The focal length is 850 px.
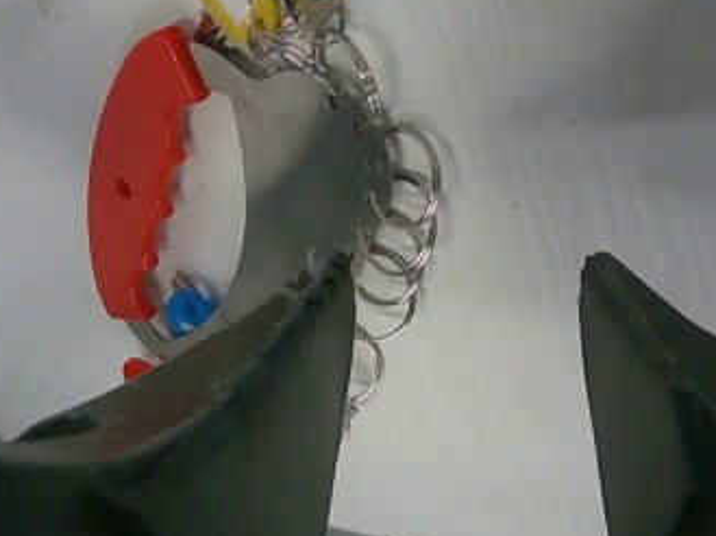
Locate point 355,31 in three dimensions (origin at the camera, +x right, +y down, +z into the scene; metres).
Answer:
(0.000, -0.053, 0.188)

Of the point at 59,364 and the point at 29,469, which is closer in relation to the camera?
the point at 29,469

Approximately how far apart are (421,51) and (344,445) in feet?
0.457

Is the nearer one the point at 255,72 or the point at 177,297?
the point at 255,72

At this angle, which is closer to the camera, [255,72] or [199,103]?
[255,72]

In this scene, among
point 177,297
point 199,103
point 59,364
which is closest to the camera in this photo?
point 199,103

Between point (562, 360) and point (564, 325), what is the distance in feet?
0.035

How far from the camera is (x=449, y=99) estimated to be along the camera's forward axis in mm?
182

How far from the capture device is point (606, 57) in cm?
15.4

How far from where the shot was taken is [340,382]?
14.1 centimetres

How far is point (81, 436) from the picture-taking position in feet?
0.249

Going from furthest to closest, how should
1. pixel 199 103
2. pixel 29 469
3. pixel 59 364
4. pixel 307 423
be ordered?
pixel 59 364, pixel 199 103, pixel 307 423, pixel 29 469

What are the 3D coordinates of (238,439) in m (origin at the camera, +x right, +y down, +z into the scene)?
(-0.011, 0.015, 0.082)

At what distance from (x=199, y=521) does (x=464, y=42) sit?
125 mm

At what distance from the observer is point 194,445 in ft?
0.241

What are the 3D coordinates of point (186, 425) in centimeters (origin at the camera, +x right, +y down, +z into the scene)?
(-1.5, 1.4, 7.9)

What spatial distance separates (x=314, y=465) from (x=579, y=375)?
0.327ft

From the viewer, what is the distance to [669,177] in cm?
15.9

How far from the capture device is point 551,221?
0.181m

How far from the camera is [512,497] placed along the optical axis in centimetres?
23.8

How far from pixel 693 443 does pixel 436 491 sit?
18.8 cm

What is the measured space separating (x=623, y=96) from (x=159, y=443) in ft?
0.383

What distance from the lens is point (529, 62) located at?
0.540 feet
